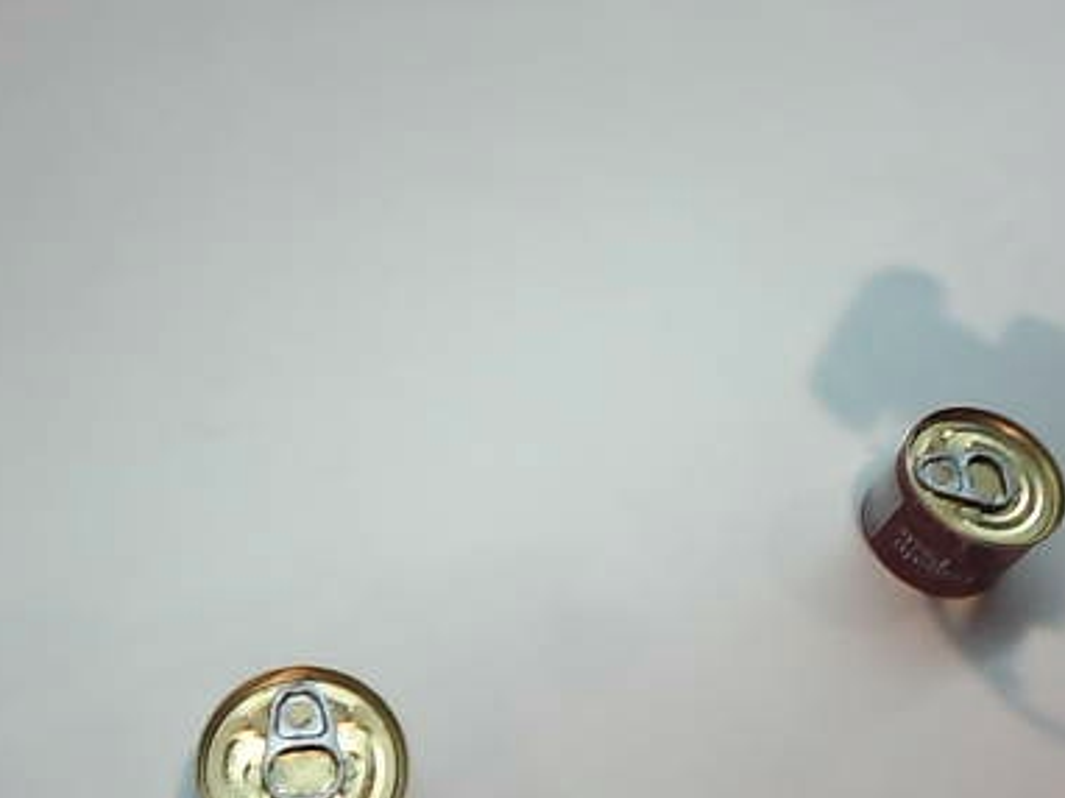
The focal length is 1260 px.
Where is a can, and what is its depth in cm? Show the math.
Pixel: (299, 765)
Opposite edges: (199, 785), (405, 785)
Span in pixels = 405 - 199 = 206 px
Real span ≈ 4.7 cm
Depth = focal length · real span / span in pixels = 1260 · 4.7 / 206 = 28.7 cm
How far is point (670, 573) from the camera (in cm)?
41.7
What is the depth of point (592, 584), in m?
0.410
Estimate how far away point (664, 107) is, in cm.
54.1
